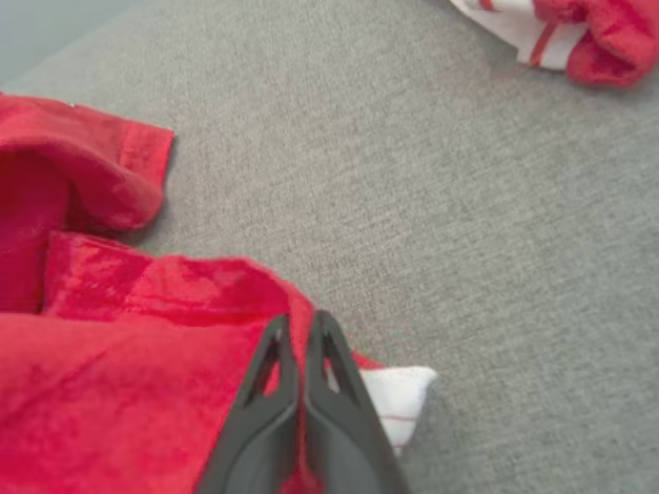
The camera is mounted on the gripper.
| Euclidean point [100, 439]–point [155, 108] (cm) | 17.0 |
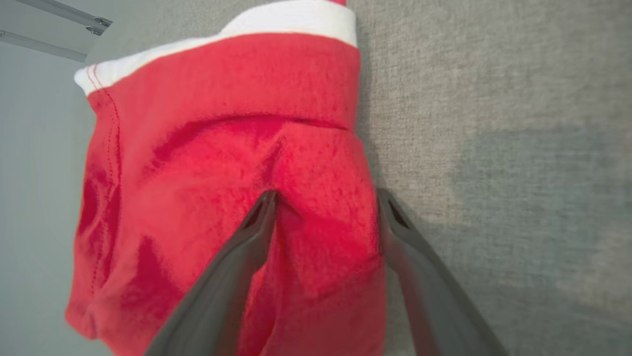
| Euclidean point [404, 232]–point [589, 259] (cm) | 5.5 |
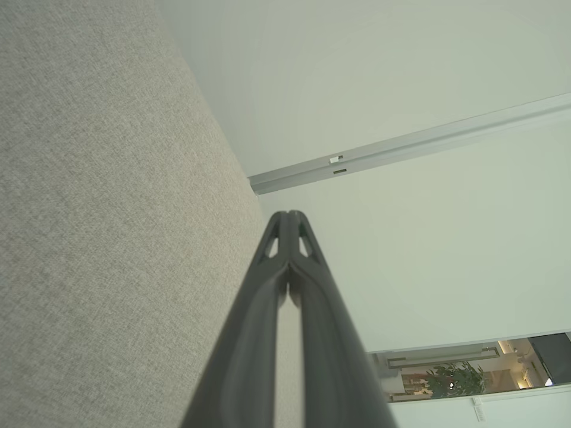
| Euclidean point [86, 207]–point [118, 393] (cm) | 11.4 |
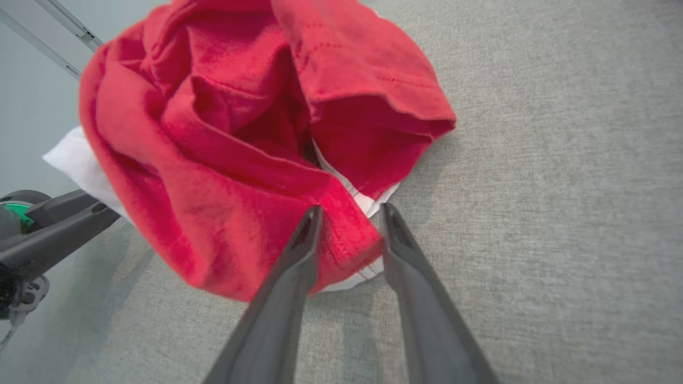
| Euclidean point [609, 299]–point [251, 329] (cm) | 11.1 |
